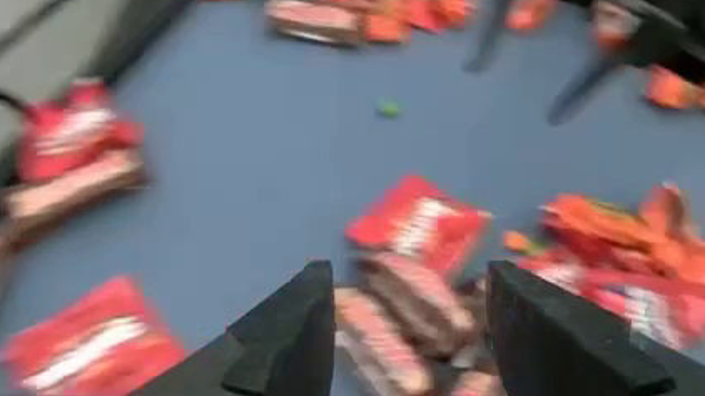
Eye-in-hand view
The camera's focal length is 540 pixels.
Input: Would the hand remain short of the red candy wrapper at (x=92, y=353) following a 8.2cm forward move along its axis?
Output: Yes.
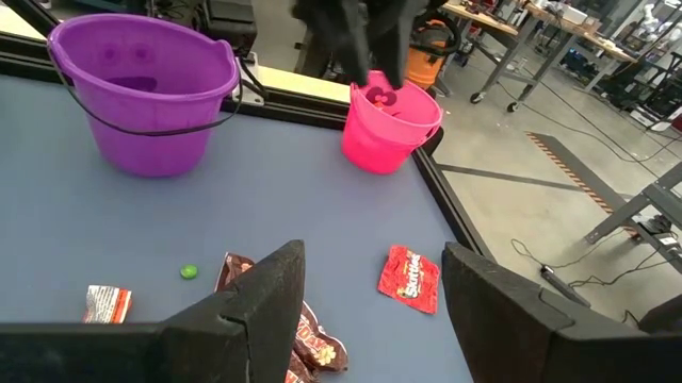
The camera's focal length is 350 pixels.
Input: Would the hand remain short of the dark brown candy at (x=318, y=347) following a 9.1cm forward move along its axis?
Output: Yes.
